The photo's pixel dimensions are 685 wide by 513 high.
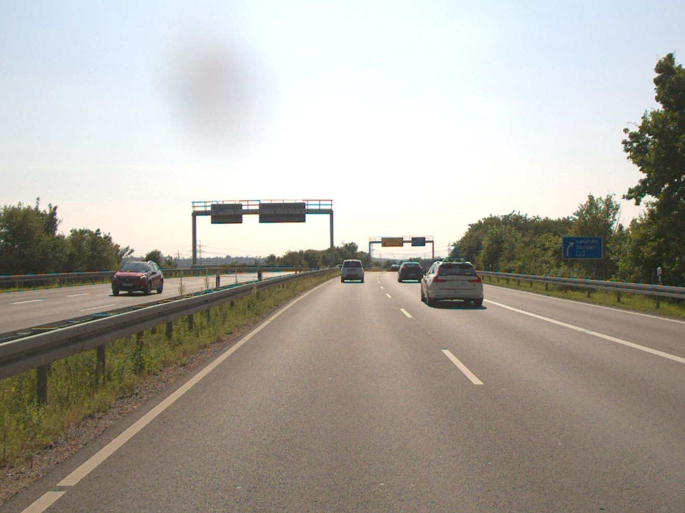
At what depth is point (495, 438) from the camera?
7078 mm

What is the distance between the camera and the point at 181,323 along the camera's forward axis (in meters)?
16.2

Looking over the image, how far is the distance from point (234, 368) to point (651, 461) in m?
6.38

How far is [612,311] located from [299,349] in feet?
48.2

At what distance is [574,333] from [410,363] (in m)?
6.25

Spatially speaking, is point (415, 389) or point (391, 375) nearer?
point (415, 389)

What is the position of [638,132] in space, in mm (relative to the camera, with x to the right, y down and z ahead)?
(11326, -4529, 31618)

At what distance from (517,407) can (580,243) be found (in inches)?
1370

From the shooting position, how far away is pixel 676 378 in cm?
1074

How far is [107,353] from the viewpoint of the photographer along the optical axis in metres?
11.0

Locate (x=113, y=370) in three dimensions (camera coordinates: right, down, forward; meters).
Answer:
(-2.73, 1.30, 10.02)

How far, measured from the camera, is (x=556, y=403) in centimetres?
890

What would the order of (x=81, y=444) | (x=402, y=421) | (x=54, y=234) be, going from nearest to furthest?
(x=81, y=444) → (x=402, y=421) → (x=54, y=234)

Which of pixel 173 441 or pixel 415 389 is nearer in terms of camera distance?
pixel 173 441

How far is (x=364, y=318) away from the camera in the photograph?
20.9m

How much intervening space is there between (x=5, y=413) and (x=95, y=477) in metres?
2.55

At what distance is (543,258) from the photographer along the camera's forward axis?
51.0 m

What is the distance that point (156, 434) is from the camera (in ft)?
23.9

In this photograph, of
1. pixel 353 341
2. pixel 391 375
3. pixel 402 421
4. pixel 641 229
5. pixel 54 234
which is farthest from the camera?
pixel 54 234

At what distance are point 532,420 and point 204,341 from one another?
8.03 metres

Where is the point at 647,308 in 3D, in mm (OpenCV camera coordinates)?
(9834, 1612, 26692)

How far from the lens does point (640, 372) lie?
37.0 ft
